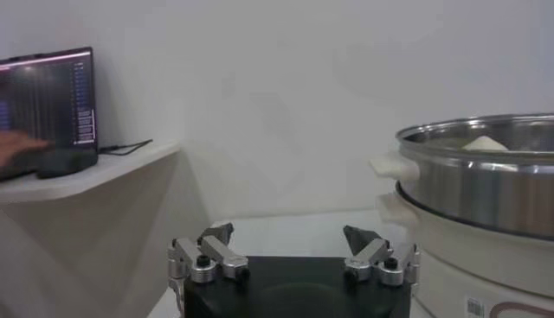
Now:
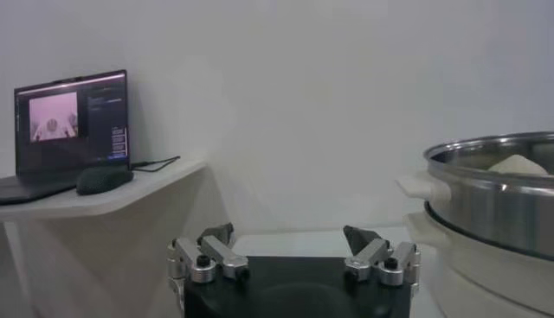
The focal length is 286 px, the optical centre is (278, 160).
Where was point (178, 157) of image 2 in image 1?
[150, 141]
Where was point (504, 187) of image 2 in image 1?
[470, 164]
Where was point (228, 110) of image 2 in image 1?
[202, 91]
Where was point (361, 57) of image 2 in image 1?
[338, 39]
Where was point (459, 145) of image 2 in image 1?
[430, 127]
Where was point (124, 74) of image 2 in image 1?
[89, 52]
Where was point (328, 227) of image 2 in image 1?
[302, 212]
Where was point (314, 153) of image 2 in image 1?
[291, 136]
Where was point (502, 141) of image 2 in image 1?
[471, 123]
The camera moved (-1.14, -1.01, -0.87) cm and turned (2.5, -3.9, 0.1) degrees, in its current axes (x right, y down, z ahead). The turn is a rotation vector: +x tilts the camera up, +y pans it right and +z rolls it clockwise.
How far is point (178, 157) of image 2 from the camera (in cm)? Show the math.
In image 1: (150, 141)
Lens distortion: small
Corrected for the turn = (150, 141) rotated by (-2.5, 3.9, -0.1) degrees = (173, 154)
Disparity in x = 173 - 178 = -5 px, too small to triangulate
Estimated depth ~ 76.0 cm
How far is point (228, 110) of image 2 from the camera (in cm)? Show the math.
In image 1: (202, 91)
Lens distortion: small
Corrected for the turn = (202, 91) rotated by (-2.5, 3.9, -0.1) degrees = (223, 105)
Disparity in x = 223 - 228 = -5 px, too small to triangulate
Estimated depth ~ 72.2 cm
